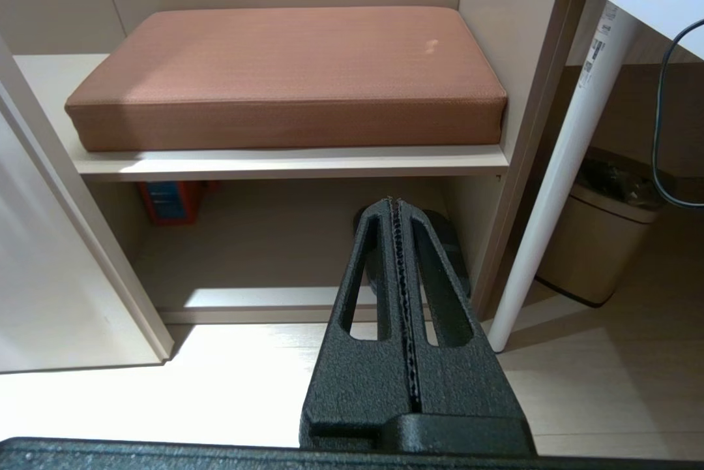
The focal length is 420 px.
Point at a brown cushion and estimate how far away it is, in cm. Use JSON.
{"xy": [357, 76], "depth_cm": 67.1}
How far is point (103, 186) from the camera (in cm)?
85.5
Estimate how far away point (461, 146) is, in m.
0.683
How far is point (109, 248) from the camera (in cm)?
67.3
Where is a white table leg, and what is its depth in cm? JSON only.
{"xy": [618, 23], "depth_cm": 43.6}
